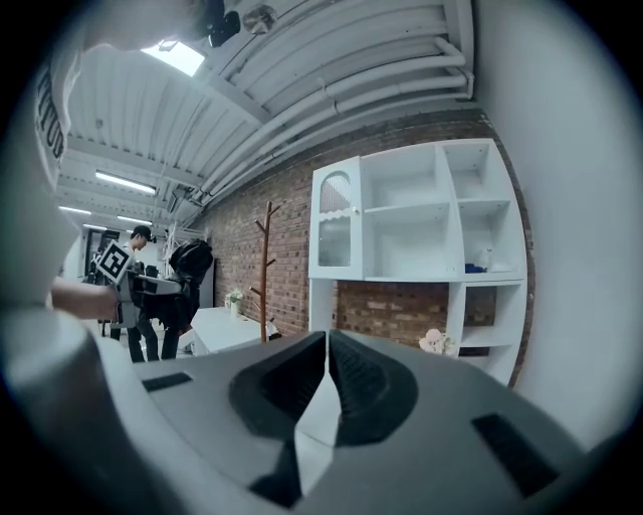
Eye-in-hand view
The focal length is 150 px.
The camera is separated from pixel <323, 130> by one hundred twelve centimetres.
In this image, the depth of pixel <415, 338> is roughly seventy-eight centimetres.
The depth of pixel <404, 267> is seventy-nine centimetres.
